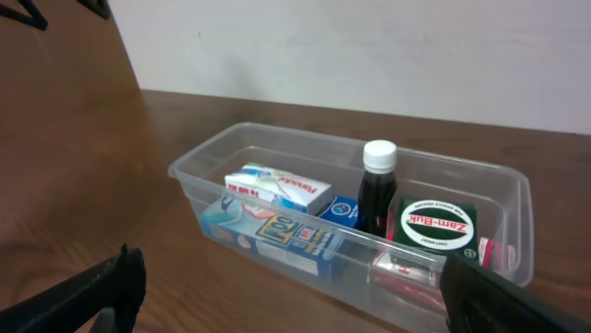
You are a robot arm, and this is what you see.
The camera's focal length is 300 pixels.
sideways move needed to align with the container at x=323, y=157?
right: 1.4 inches

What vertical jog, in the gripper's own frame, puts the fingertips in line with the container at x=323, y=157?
down: 2.6 inches

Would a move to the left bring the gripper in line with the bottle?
no

